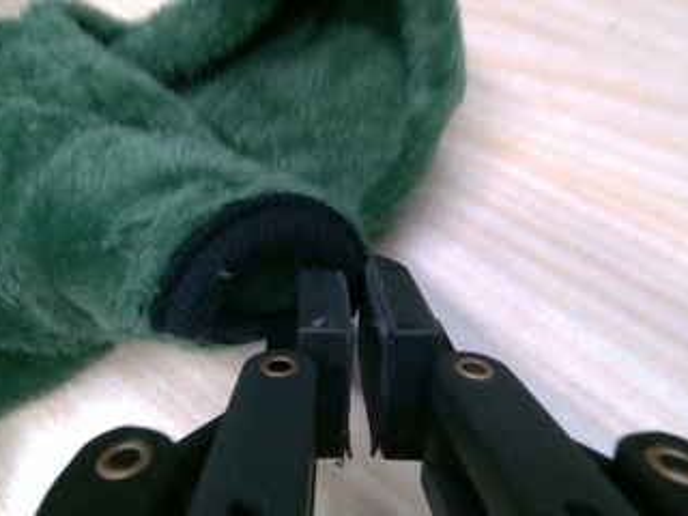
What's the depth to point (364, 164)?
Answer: Its depth is about 12.3 cm.
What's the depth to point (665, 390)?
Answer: Its depth is about 11.8 cm.
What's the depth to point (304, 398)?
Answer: Its depth is about 6.2 cm.
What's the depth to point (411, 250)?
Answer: Its depth is about 13.0 cm.
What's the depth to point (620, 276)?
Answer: Its depth is about 13.0 cm.
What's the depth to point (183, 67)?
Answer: Its depth is about 14.5 cm.
